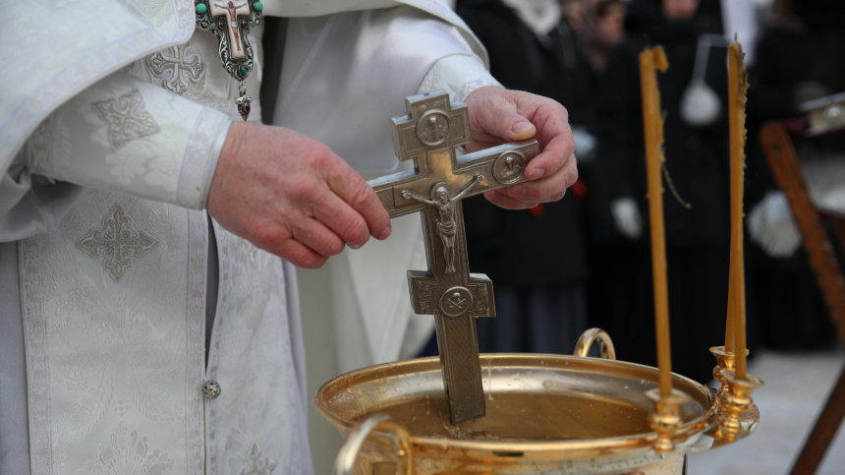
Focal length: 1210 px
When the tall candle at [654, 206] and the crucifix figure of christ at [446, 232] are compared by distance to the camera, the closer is the tall candle.
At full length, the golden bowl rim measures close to 31cm.
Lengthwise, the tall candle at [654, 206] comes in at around 26cm.
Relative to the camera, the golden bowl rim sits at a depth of 93cm.
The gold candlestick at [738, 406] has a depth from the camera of 100cm.
